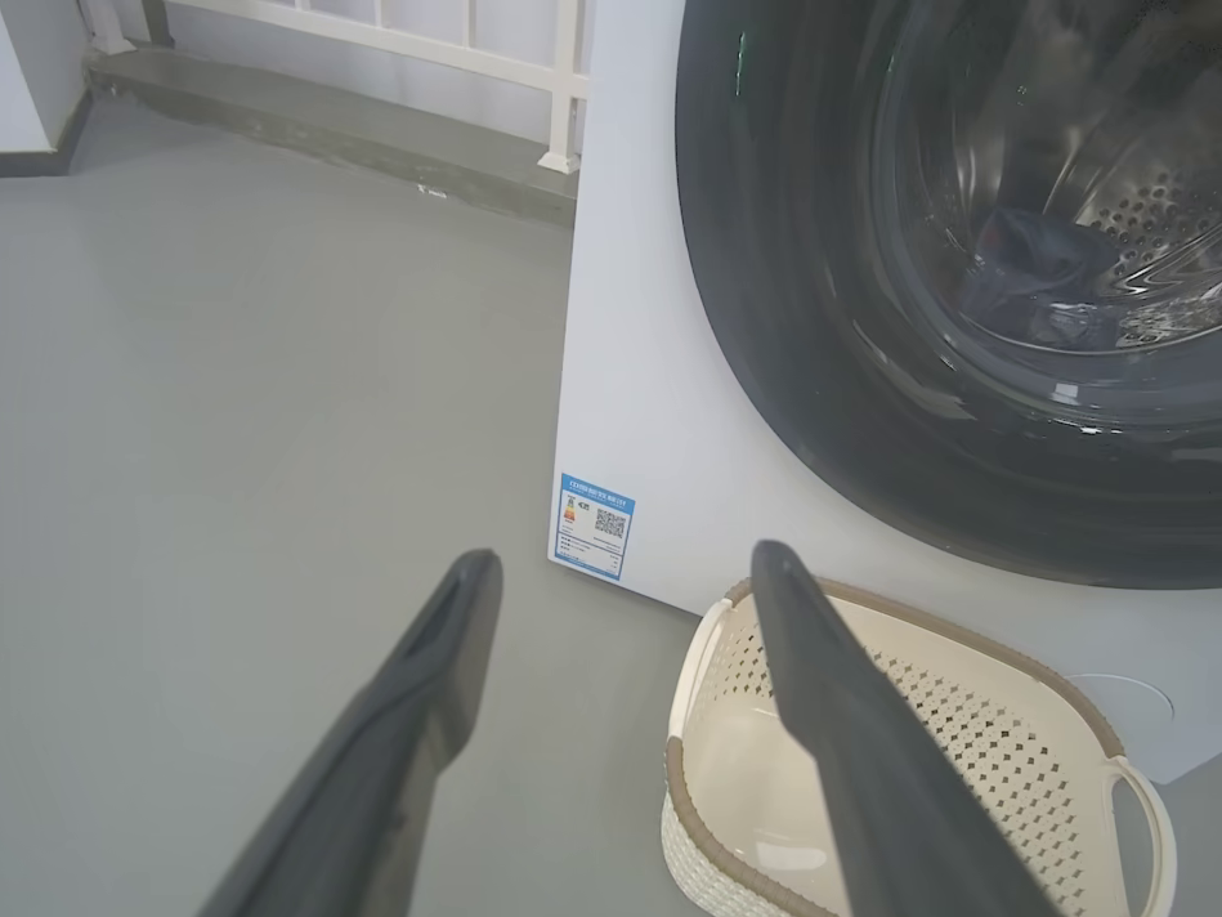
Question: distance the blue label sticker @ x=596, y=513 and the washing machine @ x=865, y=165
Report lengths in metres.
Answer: Around 0.330 m.

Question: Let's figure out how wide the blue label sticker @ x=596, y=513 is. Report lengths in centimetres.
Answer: Somewhere near 6.5 cm.

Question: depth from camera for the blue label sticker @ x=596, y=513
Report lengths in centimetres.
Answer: I'd say 53.5 cm.

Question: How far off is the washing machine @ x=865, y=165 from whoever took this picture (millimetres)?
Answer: Depth: 327 mm.

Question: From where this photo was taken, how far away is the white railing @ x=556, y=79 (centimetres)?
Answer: It's about 100.1 cm away.

